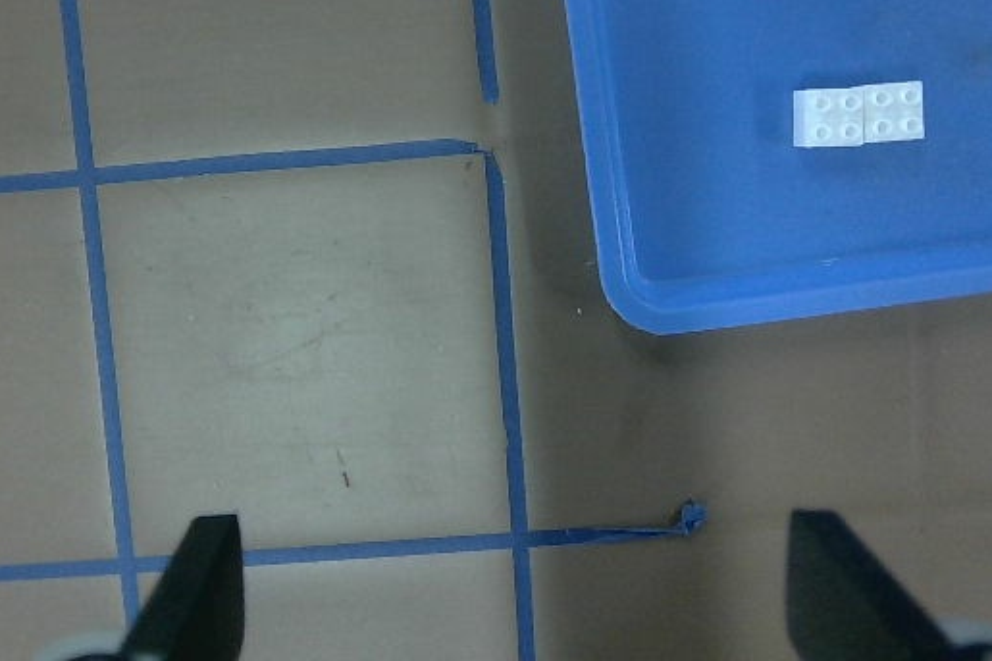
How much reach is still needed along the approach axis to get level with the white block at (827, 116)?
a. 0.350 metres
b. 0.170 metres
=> a. 0.350 metres
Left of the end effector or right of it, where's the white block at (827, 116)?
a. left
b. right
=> b. right
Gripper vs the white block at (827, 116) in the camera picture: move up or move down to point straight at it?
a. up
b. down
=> a. up
